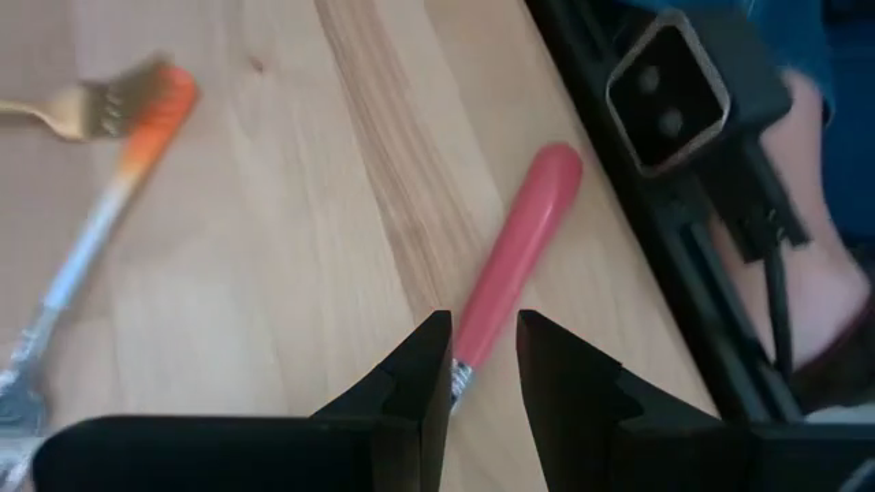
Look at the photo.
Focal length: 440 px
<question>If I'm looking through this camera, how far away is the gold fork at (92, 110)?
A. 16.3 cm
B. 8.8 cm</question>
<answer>A</answer>
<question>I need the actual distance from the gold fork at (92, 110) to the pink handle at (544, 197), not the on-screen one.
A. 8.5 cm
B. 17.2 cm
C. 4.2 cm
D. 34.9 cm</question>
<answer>B</answer>
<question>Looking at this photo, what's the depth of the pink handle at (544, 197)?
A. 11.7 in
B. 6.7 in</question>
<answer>B</answer>
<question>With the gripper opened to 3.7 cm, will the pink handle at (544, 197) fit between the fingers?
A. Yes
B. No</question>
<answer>A</answer>
